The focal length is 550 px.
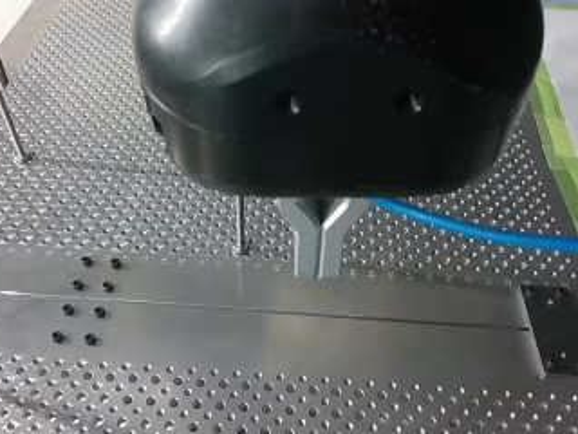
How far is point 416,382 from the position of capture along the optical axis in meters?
0.493

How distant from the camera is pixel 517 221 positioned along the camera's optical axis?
63.8 centimetres

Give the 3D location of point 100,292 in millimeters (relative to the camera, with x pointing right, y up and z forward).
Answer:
(-188, -75, 543)

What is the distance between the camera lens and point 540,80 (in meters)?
0.847

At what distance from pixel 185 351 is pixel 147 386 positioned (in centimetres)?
4.5

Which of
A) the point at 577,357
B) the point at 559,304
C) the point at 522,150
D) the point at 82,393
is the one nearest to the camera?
the point at 82,393

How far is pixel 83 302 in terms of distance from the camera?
0.533m

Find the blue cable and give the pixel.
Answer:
(501, 234)

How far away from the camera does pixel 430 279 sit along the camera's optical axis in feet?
1.885

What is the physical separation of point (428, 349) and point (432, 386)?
3.6 centimetres

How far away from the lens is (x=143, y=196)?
0.638 meters

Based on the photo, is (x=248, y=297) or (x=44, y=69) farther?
(x=44, y=69)

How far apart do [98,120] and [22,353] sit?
0.349 metres

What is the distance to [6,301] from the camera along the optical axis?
1.741ft

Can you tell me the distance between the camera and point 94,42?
86.6 centimetres

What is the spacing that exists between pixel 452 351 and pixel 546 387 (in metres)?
0.084

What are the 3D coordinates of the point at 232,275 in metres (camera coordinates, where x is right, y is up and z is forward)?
(-0.059, -0.061, 0.566)

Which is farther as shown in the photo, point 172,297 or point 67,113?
point 67,113
